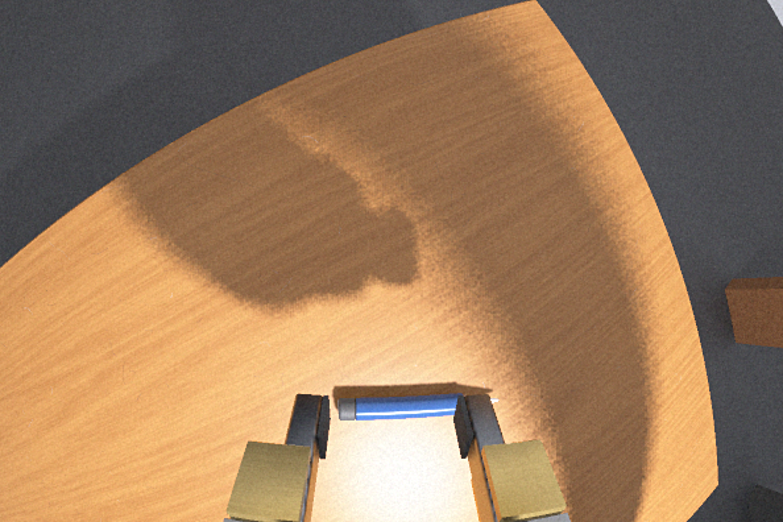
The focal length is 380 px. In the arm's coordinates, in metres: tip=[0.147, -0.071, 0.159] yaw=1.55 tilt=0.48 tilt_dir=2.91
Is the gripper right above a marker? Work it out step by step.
Marker: at (398, 407)
Where the gripper would land: (372, 367)
Offset right in the image ≈ 0.013 m
Offset up in the image ≈ -0.022 m
Image right, in the arm's axes = (cos(yaw), sin(yaw)) = (cos(1.55), sin(1.55)) = (0.021, 1.000)
Image up, in the arm's axes = (-sin(yaw), cos(yaw)) = (-1.000, 0.021)
Move = offset right * image right + offset up * image up = 0.013 * (0.021, 1.000) + (-0.022) * (-1.000, 0.021) = (0.022, 0.013) m
New position = tip + move = (0.147, -0.071) + (0.022, 0.013) = (0.169, -0.058) m
Distance to move = sqrt(0.022^2 + 0.013^2) = 0.026 m
Lined up (within 0.02 m)? 0.026 >= 0.02, so no
